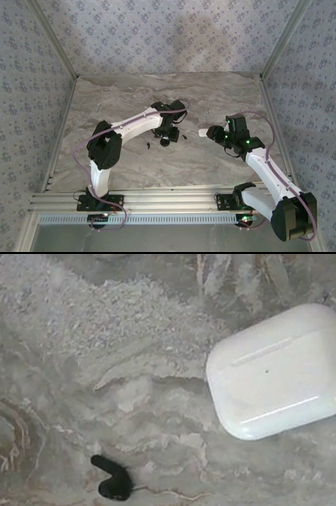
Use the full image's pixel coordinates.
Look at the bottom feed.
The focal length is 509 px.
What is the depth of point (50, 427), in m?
0.293
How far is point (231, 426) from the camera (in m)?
0.208
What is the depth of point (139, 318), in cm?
25.9
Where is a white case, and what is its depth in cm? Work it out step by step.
Location: (280, 370)
Endpoints: (264, 321), (299, 426)
Span in pixels = √((299 − 264)² + (426 − 321)²) = 111 px
Physical span ≈ 4.3 cm
Depth = focal length × physical span ÷ span in pixels = 509 × 4.3 ÷ 111 = 19.7 cm
